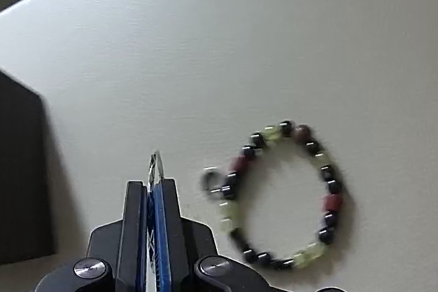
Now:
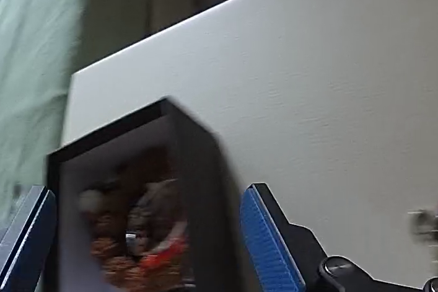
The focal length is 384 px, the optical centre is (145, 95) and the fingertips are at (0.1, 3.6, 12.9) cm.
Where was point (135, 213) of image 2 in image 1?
out of view
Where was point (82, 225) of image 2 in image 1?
out of view
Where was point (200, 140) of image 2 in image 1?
[18, 101]
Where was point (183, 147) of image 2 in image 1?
out of view
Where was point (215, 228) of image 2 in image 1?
[26, 179]
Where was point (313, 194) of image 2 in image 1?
[125, 151]
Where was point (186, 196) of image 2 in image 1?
out of view
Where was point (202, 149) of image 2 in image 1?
[19, 109]
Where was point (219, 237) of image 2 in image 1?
[30, 187]
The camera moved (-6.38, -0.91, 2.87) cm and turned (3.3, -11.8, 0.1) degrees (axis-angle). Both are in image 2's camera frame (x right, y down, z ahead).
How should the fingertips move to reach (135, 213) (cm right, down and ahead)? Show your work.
Match in image 1: out of view, so can't triangulate
Estimated depth ≈ 23.3 cm
Right of the camera ≈ -0.6 cm
Down from the camera ≈ 7.4 cm
From the fingertips = (right, down, depth) − fingertips = (-0.6, 7.4, 23.3) − (0.1, 3.6, 12.9) = (-0.7, 3.8, 10.4) cm
If I closed now, would that point be between the fingertips? no
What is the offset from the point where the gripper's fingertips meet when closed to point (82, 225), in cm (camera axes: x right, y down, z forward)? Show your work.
Match in image 1: out of view, so can't triangulate
Estimated depth ≈ 24.5 cm
Right of the camera ≈ -4.3 cm
Down from the camera ≈ 8.8 cm
From the fingertips = (right, down, depth) − fingertips = (-4.3, 8.8, 24.5) − (0.1, 3.6, 12.9) = (-4.4, 5.2, 11.6) cm
If I closed now, would that point be between the fingertips? no
